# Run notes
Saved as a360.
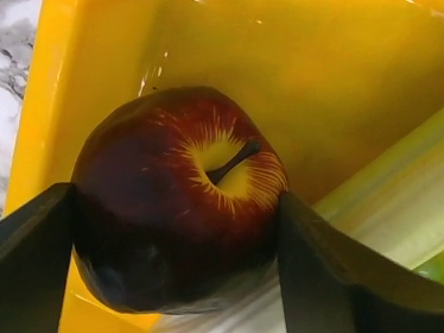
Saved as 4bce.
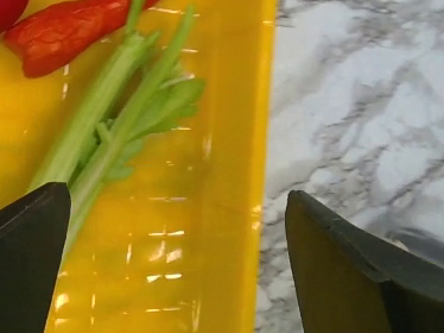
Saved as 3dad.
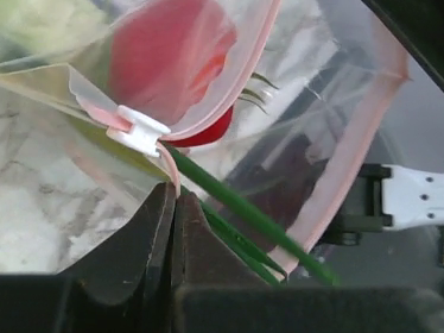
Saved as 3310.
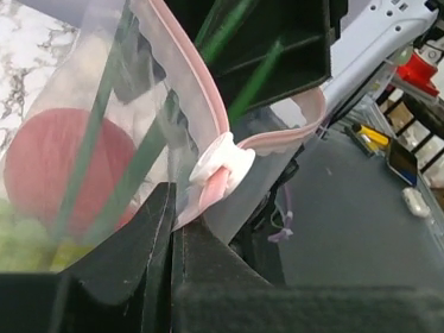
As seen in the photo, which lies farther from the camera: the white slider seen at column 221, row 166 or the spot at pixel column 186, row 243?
The white slider seen at column 221, row 166.
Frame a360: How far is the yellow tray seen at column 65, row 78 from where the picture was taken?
12.4 cm.
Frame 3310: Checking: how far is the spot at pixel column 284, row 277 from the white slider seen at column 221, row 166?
46.4 cm.
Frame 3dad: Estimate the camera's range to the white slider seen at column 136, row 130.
13.3 cm.
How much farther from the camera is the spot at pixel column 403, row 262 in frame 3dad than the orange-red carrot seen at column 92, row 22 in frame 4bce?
50.7 cm.
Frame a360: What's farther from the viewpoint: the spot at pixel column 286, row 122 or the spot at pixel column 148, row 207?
The spot at pixel column 286, row 122.
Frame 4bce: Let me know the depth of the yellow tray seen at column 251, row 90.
30.8 cm.
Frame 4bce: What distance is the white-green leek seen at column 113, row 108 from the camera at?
30.2 cm.
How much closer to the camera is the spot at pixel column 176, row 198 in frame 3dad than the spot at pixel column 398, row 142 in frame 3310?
94.5 cm.
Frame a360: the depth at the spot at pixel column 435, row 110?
16.4 cm.
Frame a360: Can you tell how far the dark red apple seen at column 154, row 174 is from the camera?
11.6 cm.
